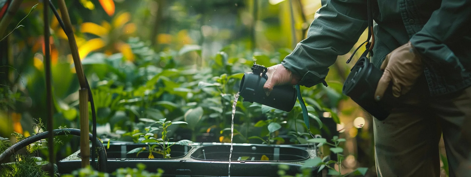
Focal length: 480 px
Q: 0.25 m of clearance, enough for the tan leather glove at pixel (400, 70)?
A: Yes.
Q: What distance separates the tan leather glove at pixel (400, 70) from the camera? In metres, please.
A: It's roughly 1.32 m from the lens.
